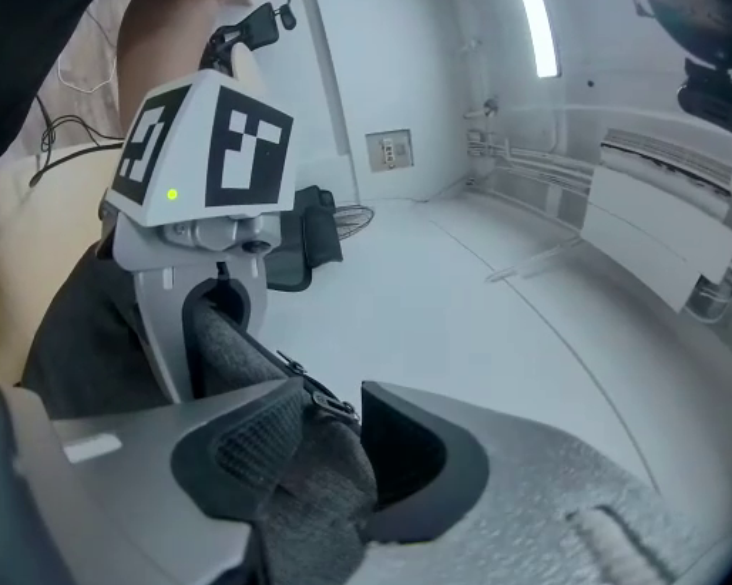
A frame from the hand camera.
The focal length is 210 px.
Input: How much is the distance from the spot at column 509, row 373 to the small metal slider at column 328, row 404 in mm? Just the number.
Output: 913
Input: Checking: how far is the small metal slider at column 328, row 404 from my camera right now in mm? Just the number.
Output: 124
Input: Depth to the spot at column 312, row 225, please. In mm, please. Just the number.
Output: 938
